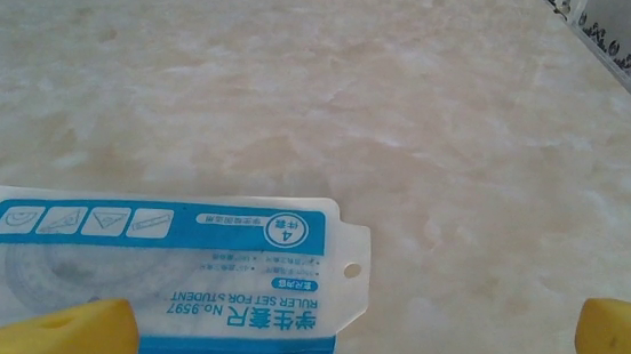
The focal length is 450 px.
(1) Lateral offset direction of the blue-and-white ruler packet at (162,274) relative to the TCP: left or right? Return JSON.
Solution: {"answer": "left"}
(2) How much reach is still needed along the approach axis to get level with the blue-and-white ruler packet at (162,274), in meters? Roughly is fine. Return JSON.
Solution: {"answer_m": 0.08}
